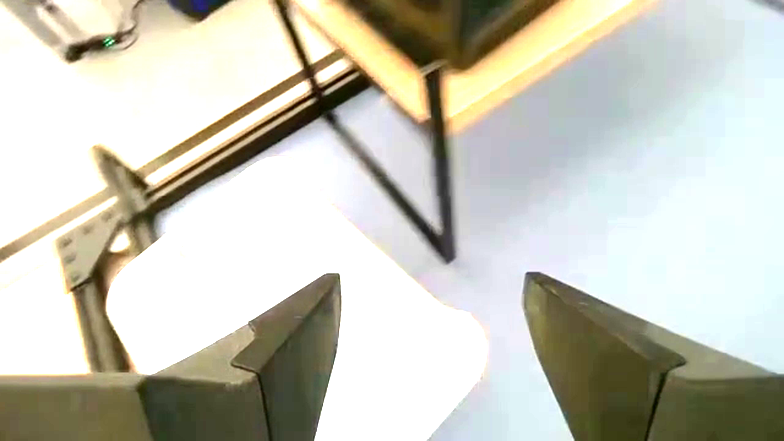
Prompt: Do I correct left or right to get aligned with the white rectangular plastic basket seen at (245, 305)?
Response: left

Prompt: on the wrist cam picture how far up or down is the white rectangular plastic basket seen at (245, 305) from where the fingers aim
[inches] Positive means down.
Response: 2.9

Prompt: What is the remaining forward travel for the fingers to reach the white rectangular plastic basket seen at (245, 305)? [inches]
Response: 4.5

